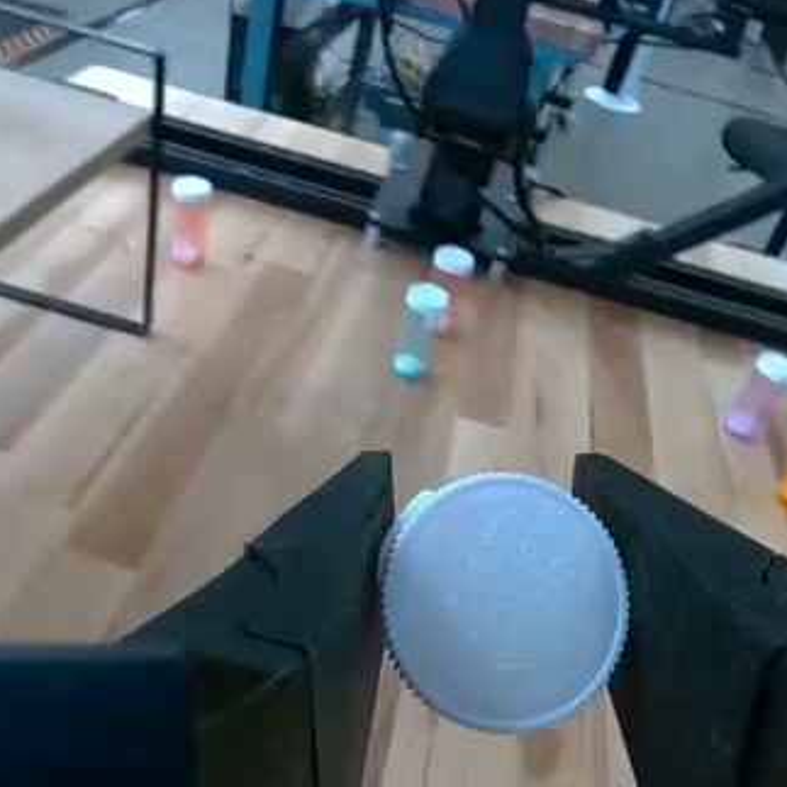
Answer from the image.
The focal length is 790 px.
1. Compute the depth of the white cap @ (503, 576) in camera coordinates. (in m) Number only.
0.08
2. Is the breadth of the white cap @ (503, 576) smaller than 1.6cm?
No.
